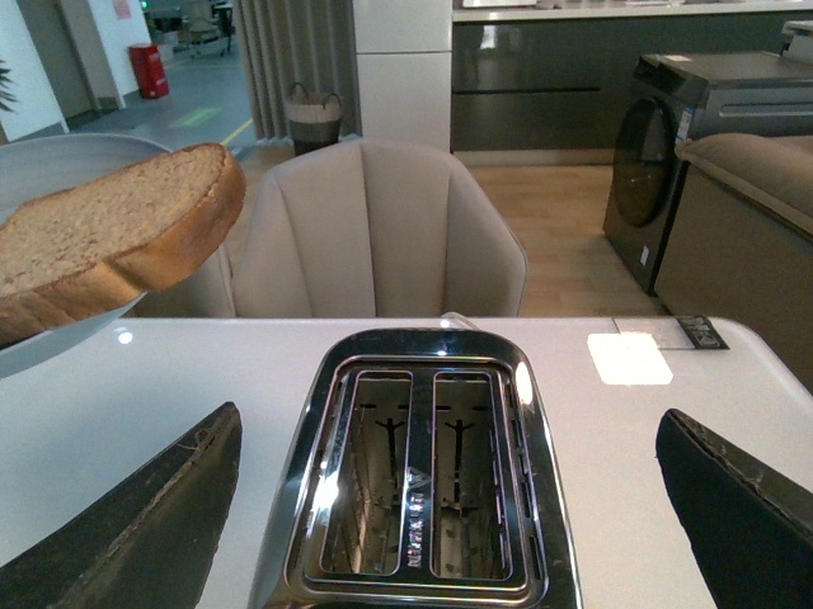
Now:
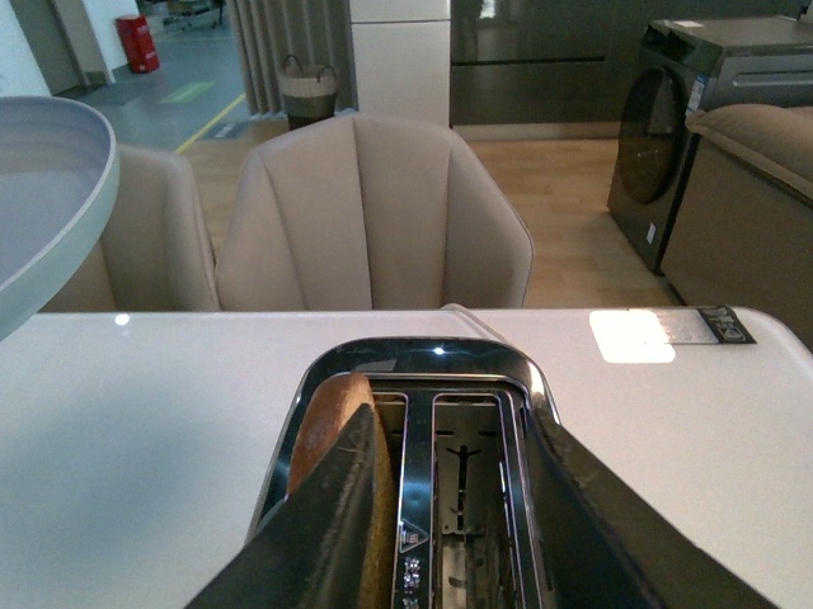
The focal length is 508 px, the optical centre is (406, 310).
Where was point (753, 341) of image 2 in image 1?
[726, 347]
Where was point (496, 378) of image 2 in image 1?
[486, 360]
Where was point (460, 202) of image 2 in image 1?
[459, 221]
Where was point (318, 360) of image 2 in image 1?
[335, 346]
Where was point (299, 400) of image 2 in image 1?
[321, 376]
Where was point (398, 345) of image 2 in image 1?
[403, 334]
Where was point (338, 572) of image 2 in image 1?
on the gripper
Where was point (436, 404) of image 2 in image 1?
[436, 380]
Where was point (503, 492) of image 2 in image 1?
[492, 453]
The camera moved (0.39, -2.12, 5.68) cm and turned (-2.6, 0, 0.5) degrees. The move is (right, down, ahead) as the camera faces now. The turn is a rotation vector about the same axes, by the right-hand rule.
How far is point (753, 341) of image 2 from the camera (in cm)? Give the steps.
Same point in image 1: (726, 347)
Lens distortion: small
Corrected for the turn = (726, 347) rotated by (2.6, 0, -0.5) degrees = (726, 321)
Disparity in x = 726 - 753 = -27 px
Pixels from centre = 726 - 406 = 320 px
Depth = (focal length · move right - pixels from centre · move ahead) / disparity = (508 · 0.39 - 320 · 5.68) / (-27) = (198.12 - 1817.6) / (-27) = -1619.48 / (-27) = 60.0 cm
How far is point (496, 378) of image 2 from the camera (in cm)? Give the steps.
Same point in image 1: (486, 360)
Lens distortion: small
Corrected for the turn = (486, 360) rotated by (2.6, 0, -0.5) degrees = (486, 336)
Disparity in y = 336 - 378 = -42 px
Pixels from centre = 336 - 310 = 26 px
Depth = (focal length · move down - pixels from centre · move ahead) / disparity = (508 · (-2.12) - 26 · 5.68) / (-42) = (-1076.96 - 147.68) / (-42) = -1224.64 / (-42) = 29.2 cm
